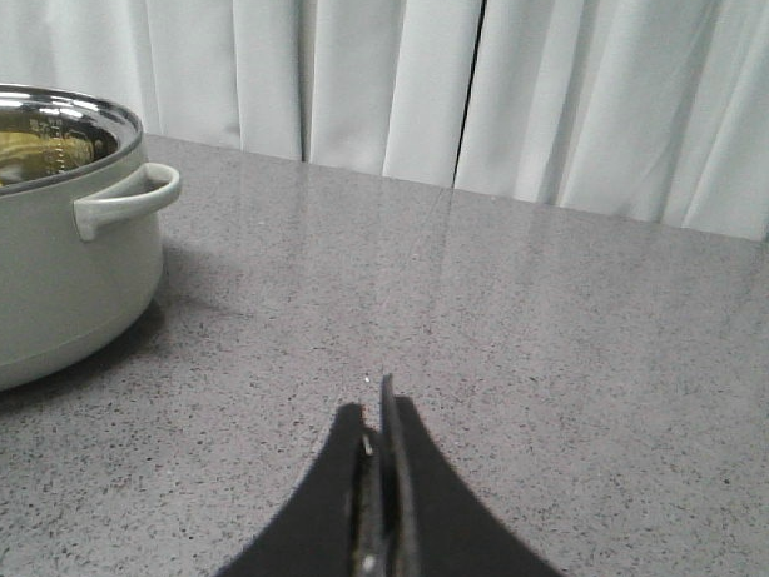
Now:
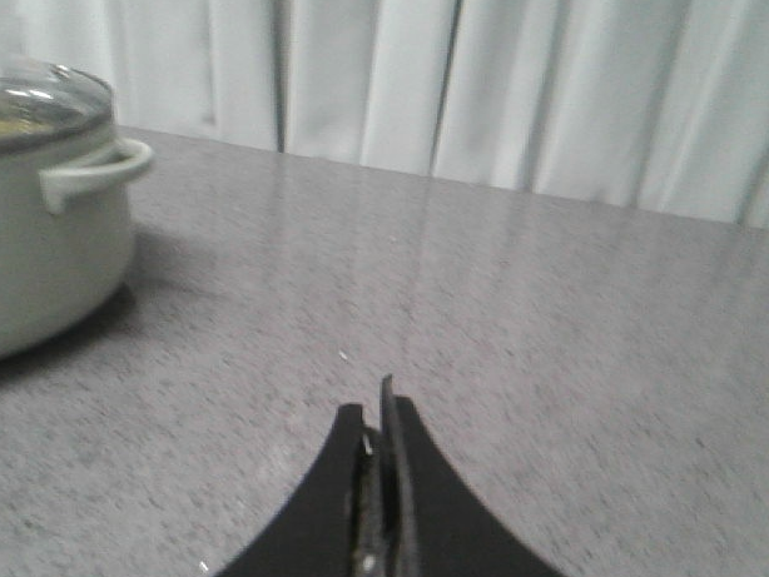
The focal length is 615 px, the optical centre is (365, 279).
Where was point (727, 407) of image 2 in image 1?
[751, 439]
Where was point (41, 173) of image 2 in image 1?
[74, 202]
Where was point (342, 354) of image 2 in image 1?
[365, 378]
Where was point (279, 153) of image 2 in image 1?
[303, 163]
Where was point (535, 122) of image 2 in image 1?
[559, 135]
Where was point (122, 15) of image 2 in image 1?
[148, 25]
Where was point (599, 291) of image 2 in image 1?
[622, 312]
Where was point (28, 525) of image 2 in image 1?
[65, 552]
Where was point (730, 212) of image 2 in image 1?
[758, 230]
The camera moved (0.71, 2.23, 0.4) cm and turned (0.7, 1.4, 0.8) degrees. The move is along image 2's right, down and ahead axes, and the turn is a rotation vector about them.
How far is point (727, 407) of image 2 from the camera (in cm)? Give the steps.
Same point in image 1: (751, 439)
Lens distortion: small
Corrected for the turn = (751, 439) rotated by (-0.7, -1.4, -0.8) degrees = (734, 439)
Parallax in y = 439 - 407 = 32 px
Pixels from centre = 439 - 279 = 160 px
Depth = (focal length * move down - pixels from centre * move ahead) / parallax = (615 * 2.23 - 160 * 0.4) / 32 = (1371.45 - 64) / 32 = 1307.45 / 32 = 40.9 cm
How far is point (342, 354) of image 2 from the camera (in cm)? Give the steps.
Same point in image 1: (365, 378)
Lens distortion: small
Corrected for the turn = (365, 378) rotated by (-0.7, -1.4, -0.8) degrees = (351, 386)
Parallax in y = 386 - 354 = 32 px
Pixels from centre = 386 - 279 = 107 px
Depth = (focal length * move down - pixels from centre * move ahead) / parallax = (615 * 2.23 - 107 * 0.4) / 32 = (1371.45 - 42.8) / 32 = 1328.65 / 32 = 41.5 cm
